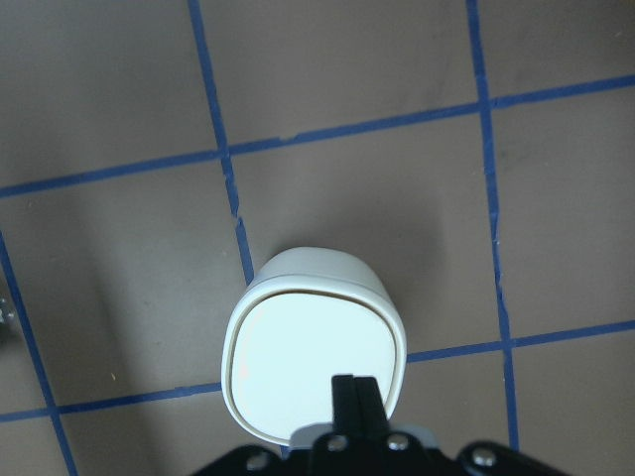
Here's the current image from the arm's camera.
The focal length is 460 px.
Estimate depth: the point at <421, 303>. Answer: 45.6 cm.
Not the pixel distance, the real one: how far is the point at <609, 66> from the point at <188, 436>? Answer: 55.0 cm.
For this image, determine the depth of the point at <609, 66>. Answer: 40.7 cm.
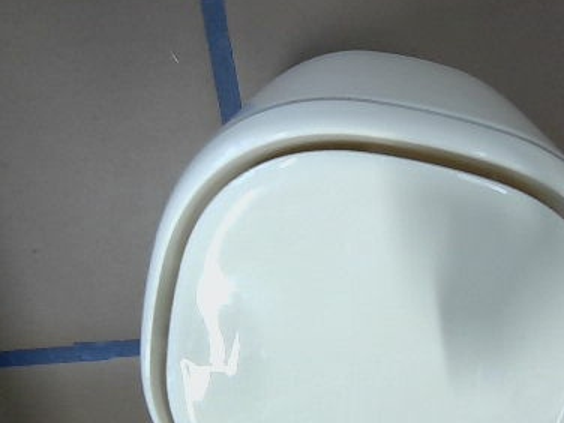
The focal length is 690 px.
Estimate depth: the point at <131, 344>. Answer: 35.9 cm.
Not the pixel distance, the real one: how far is the point at <309, 408> from the point at <363, 111>? Answer: 8.6 cm.
For this image, determine the depth of the point at <309, 408>. Answer: 19.5 cm.
